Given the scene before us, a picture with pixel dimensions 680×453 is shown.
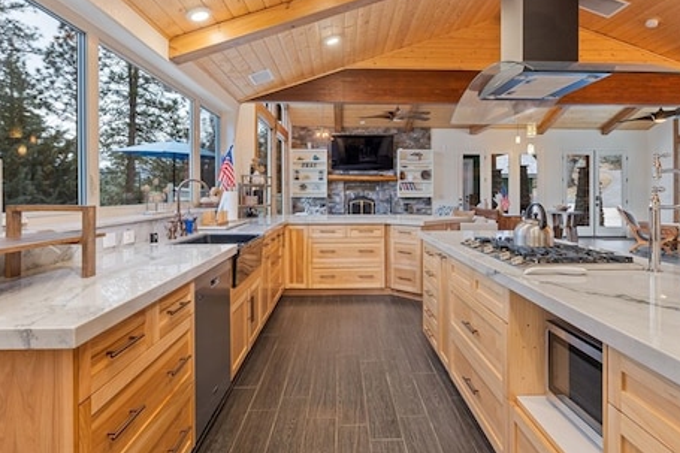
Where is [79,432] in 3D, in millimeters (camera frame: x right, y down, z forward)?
(-616, 492, 1155)

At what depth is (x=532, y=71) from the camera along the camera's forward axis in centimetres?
229

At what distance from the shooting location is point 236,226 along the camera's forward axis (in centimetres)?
476

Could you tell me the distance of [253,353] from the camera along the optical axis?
3677 mm

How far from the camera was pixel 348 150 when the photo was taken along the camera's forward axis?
10268 millimetres

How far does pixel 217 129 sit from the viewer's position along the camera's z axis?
5.75 m

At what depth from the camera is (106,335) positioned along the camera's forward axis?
130cm

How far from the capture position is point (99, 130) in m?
2.93

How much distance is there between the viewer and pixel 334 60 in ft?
19.9

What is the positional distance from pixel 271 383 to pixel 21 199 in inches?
67.4

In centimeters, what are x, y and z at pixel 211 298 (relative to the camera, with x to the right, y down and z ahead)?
(-63, 36, 241)

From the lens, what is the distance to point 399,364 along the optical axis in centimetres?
342

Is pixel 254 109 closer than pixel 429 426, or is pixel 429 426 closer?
pixel 429 426

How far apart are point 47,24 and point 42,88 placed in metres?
0.34

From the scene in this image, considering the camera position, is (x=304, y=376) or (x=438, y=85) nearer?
(x=304, y=376)

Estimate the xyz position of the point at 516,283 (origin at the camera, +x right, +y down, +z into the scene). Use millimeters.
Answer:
(634, 205, 1682)

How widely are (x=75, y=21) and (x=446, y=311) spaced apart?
270 cm

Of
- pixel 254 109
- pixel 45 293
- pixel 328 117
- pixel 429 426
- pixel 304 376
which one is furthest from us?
pixel 328 117

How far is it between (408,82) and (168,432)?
5.68 meters

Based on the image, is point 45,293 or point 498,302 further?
point 498,302

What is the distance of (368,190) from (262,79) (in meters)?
5.20

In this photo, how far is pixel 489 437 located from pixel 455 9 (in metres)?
5.05

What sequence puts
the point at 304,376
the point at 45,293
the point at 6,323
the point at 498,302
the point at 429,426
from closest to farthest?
1. the point at 6,323
2. the point at 45,293
3. the point at 498,302
4. the point at 429,426
5. the point at 304,376
